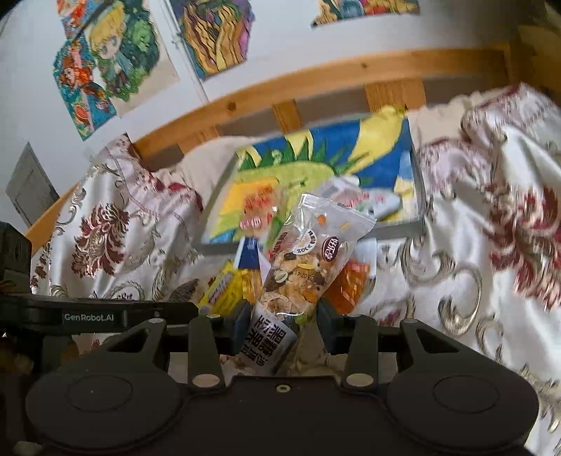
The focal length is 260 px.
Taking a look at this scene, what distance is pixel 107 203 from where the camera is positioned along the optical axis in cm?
45.5

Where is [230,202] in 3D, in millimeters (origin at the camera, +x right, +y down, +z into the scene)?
(-102, -76, 488)

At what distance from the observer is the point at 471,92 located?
1.167ft

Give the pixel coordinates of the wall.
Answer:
(35, 76)

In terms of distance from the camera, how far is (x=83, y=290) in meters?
0.372

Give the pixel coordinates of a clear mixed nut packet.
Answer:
(309, 263)

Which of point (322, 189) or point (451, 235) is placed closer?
point (451, 235)

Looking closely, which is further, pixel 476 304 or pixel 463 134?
pixel 463 134

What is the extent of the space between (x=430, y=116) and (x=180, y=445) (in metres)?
0.482

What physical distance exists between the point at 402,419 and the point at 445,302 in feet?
0.549

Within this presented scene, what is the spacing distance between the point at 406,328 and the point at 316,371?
13.7cm

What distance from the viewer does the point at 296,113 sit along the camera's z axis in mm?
483

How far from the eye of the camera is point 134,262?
39.0 cm

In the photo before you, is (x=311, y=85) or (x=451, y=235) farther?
(x=311, y=85)

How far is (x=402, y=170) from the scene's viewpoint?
0.327 m

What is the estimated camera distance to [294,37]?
422 mm

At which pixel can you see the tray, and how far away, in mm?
[217, 249], 399 mm

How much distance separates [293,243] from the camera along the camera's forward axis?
0.493 ft

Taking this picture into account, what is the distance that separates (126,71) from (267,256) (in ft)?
2.229

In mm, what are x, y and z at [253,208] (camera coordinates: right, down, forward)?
(-46, -51, 395)
